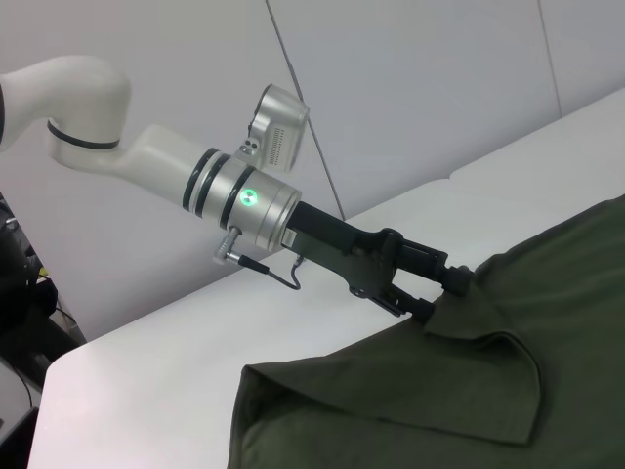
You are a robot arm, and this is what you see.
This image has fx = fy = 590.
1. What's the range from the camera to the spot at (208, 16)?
Depth: 0.753 metres.
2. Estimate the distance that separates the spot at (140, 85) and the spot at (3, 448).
I get 0.452 metres.
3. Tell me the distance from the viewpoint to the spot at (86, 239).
The camera is 0.808 metres from the spot at (86, 239).
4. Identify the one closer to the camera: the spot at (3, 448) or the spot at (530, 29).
Should be the spot at (3, 448).
